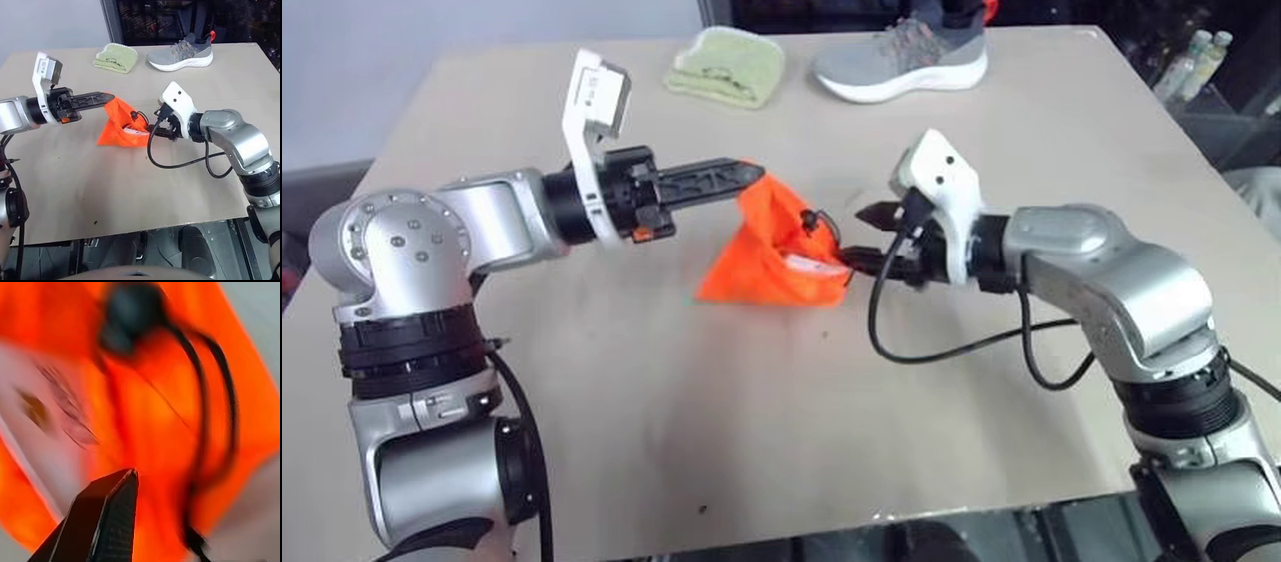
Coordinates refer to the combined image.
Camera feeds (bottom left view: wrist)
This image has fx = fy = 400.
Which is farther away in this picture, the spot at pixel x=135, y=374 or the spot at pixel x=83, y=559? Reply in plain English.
Given the spot at pixel x=135, y=374 and the spot at pixel x=83, y=559, the farther one from the lens is the spot at pixel x=135, y=374.
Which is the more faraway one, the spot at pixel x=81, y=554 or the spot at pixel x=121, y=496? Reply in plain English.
Between the spot at pixel x=81, y=554 and the spot at pixel x=121, y=496, the more distant from the lens is the spot at pixel x=121, y=496.
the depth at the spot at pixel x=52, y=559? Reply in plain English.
From the viewpoint of this photo, the spot at pixel x=52, y=559 is 6.8 cm away.
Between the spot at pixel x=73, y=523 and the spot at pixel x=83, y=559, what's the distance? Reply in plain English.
The 3D distance between the spot at pixel x=73, y=523 and the spot at pixel x=83, y=559 comes to 0.9 cm.
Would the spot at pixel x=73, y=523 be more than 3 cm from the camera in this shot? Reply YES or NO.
YES
